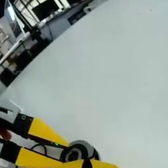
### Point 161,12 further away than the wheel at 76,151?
Yes.

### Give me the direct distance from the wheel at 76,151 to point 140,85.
They're about 11.9cm apart.

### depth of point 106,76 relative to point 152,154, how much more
Roughly 12.7cm farther from the camera.

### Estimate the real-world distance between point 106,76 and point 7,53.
~57.8cm

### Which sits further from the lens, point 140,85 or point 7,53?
It would be point 7,53.

